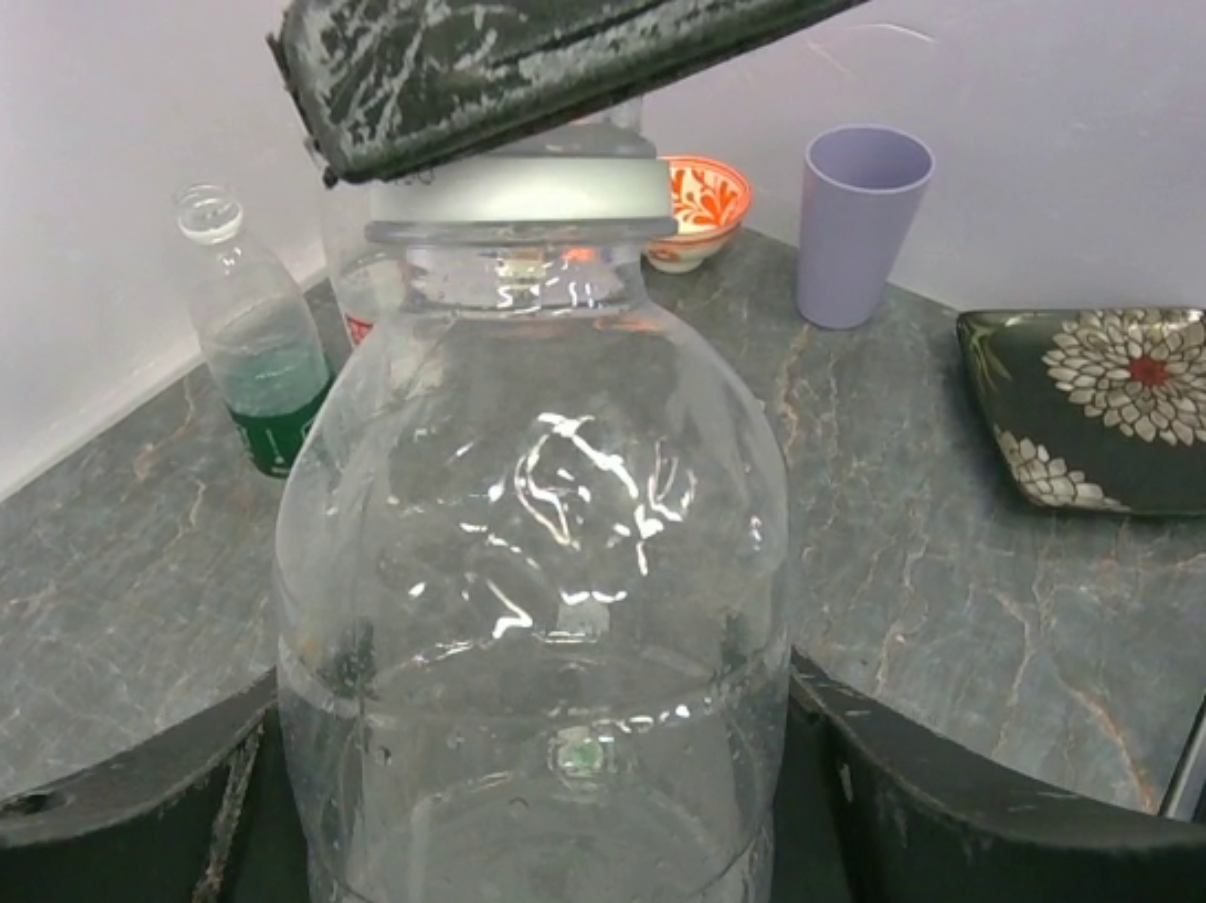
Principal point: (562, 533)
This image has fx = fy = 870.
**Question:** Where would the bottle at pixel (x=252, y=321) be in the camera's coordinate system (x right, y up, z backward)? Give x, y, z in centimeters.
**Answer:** [-16.7, 11.4, -46.3]

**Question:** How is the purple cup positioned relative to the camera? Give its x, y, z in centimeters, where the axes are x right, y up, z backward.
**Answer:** [22.1, 26.3, -62.5]

